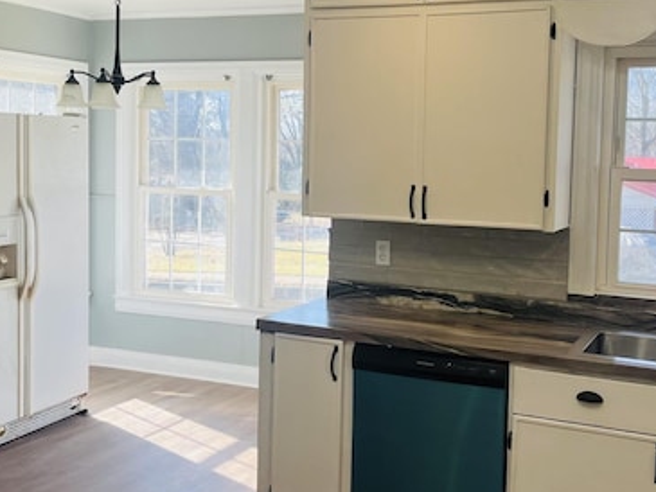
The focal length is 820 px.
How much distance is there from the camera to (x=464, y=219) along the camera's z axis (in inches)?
123

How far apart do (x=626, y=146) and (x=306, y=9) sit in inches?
55.5

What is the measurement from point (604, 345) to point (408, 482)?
34.9 inches

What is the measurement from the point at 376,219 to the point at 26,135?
2.06m

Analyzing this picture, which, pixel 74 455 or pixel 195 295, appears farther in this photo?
pixel 195 295

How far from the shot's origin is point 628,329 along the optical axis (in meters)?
3.13

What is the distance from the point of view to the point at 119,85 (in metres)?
4.10

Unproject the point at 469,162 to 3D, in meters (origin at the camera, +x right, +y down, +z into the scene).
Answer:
(0.54, -0.32, 3.09)

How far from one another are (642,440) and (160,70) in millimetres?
4042

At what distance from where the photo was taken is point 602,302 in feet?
10.6

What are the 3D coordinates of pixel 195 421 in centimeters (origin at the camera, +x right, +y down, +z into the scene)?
(-74, 98, 476)

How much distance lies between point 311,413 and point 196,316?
261 cm

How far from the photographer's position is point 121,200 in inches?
229

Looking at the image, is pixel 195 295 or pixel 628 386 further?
pixel 195 295

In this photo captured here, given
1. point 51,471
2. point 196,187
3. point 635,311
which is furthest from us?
point 196,187

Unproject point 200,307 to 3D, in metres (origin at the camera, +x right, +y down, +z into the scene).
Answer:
(-0.84, 0.41, 5.60)

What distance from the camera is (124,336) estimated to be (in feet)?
19.4

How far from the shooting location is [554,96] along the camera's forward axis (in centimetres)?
294

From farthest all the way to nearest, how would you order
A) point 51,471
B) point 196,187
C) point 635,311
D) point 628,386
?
1. point 196,187
2. point 51,471
3. point 635,311
4. point 628,386

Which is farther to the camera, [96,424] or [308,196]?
[96,424]

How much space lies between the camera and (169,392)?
17.5 ft

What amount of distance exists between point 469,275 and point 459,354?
0.63 m

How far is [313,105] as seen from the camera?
334 centimetres
